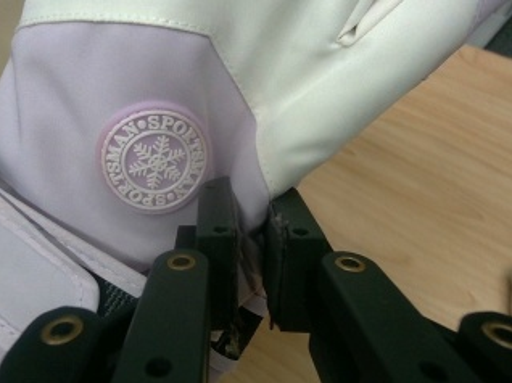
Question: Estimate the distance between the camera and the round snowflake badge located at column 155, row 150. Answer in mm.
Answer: roughly 89 millimetres

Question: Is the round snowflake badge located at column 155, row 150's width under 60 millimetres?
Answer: yep

